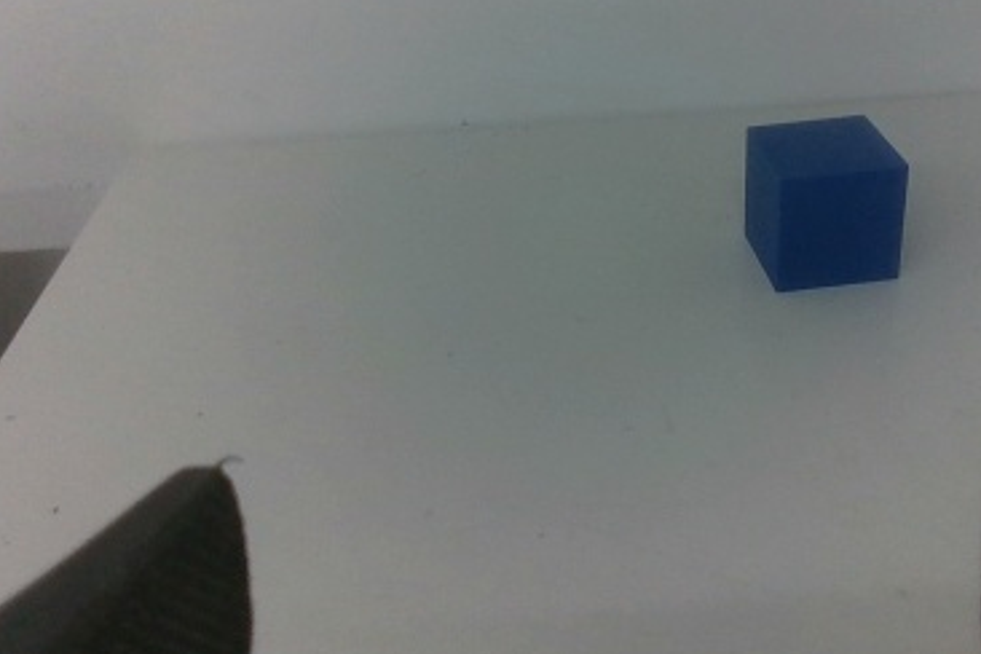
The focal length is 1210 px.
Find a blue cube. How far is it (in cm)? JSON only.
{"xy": [829, 175], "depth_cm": 45.0}
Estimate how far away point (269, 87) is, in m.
0.610
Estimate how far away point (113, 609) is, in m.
0.089
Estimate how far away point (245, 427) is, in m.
0.413
